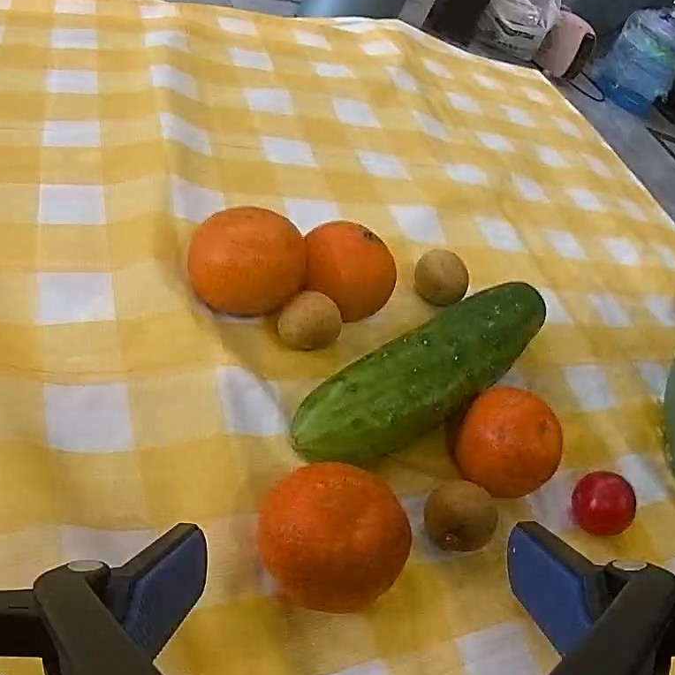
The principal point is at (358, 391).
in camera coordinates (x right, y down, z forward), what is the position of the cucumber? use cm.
(1.4, 0.5, 22.8)
